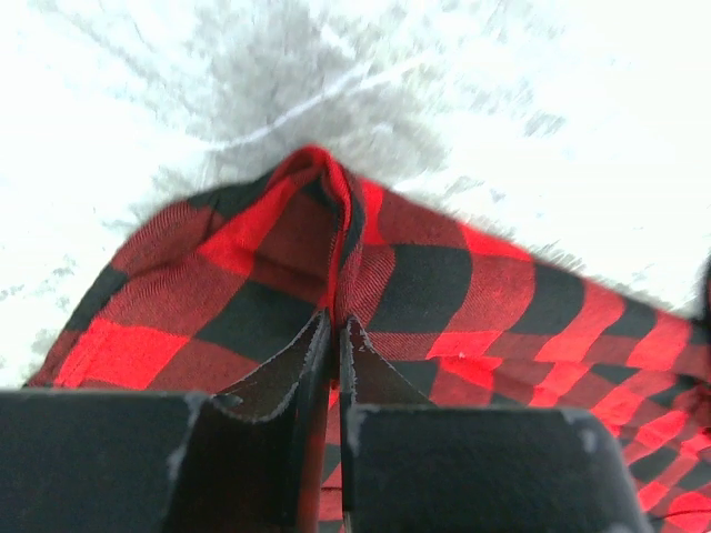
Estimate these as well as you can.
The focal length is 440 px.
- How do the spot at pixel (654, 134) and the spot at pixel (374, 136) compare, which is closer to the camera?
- The spot at pixel (374, 136)
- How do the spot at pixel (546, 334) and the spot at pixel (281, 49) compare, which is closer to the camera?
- The spot at pixel (281, 49)
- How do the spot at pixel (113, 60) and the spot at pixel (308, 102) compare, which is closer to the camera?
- The spot at pixel (113, 60)
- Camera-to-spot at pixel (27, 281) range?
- 15.6 centimeters
